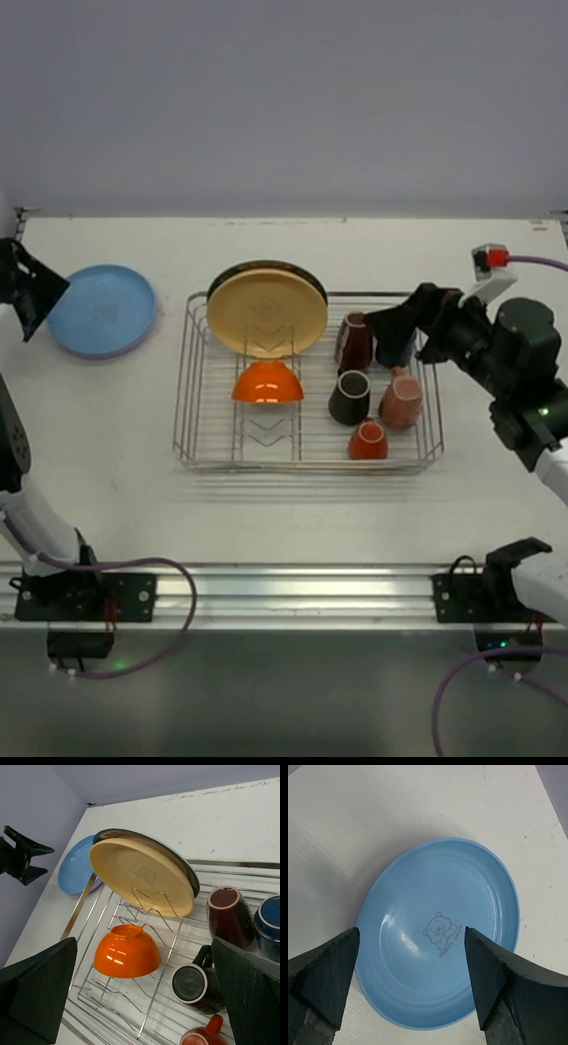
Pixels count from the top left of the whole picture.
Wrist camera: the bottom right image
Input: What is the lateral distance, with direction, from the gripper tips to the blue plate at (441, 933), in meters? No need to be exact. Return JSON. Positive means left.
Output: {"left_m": -0.03}
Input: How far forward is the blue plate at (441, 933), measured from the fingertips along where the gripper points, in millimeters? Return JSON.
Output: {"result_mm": 67}
